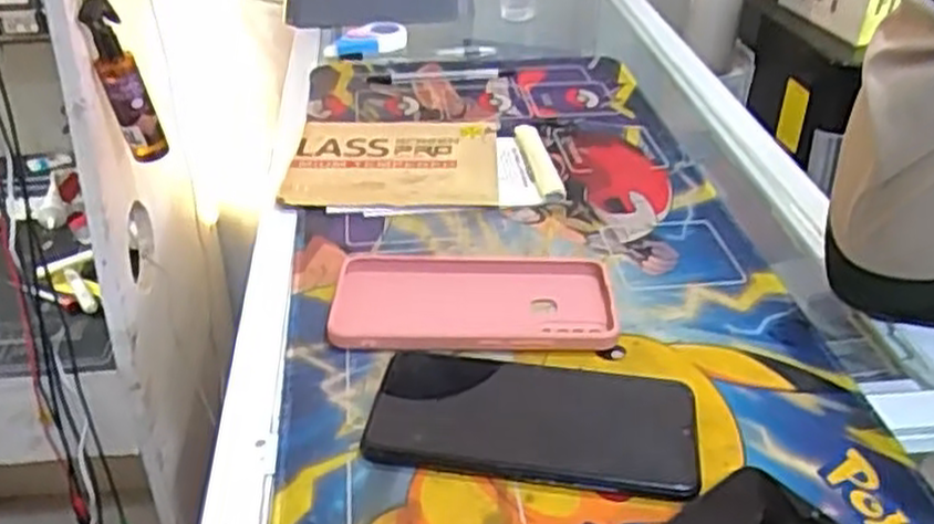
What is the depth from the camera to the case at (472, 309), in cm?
50.8
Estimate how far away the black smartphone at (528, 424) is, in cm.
42.3
